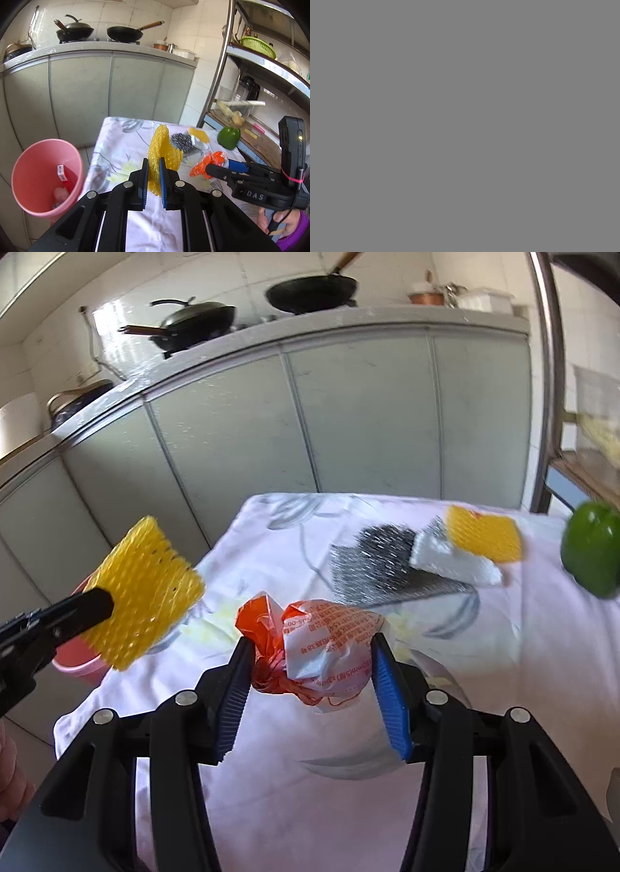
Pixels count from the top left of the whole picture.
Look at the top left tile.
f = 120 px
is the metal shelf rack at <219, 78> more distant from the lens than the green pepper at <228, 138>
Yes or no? yes
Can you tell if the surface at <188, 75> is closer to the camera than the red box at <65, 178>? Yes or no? no
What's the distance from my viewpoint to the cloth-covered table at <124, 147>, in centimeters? Depth: 31.7 centimeters.
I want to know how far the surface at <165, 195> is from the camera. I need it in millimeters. Close to 73 millimeters.
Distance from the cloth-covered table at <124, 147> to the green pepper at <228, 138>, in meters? ~0.366 meters
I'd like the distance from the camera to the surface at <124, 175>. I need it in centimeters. It's 24.6 centimeters away.
